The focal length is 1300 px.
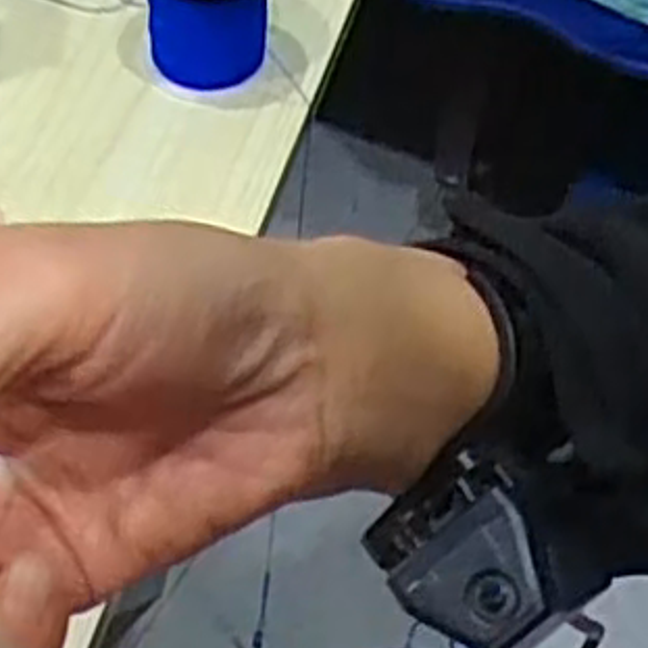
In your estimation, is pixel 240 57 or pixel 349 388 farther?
pixel 240 57

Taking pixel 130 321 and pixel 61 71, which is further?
pixel 61 71

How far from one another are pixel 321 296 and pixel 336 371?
0.015 meters

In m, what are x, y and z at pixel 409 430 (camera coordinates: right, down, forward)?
(0.018, 0.022, 0.275)

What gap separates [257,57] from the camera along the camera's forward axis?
0.537 m

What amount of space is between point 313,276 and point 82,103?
30.9 centimetres

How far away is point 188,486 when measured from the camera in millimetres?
241

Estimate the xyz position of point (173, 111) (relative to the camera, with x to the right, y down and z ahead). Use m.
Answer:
(-0.062, -0.087, 0.545)

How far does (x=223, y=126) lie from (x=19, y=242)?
1.091 ft

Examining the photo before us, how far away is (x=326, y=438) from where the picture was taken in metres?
0.253

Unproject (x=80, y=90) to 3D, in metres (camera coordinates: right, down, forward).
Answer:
(-0.100, -0.095, 0.536)

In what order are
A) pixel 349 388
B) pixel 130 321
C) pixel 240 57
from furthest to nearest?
pixel 240 57
pixel 349 388
pixel 130 321

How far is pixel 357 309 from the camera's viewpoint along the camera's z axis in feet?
0.838

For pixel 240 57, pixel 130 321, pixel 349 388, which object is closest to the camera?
pixel 130 321

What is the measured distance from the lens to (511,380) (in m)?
0.293

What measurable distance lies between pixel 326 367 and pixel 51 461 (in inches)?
2.17

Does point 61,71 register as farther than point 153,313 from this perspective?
Yes

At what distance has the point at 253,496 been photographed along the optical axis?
0.803 ft

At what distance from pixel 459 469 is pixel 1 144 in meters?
0.295

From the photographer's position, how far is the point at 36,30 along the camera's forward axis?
563 mm

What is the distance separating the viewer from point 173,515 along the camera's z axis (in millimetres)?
241

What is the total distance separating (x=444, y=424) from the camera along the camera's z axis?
28.3 cm

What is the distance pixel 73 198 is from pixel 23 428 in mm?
293
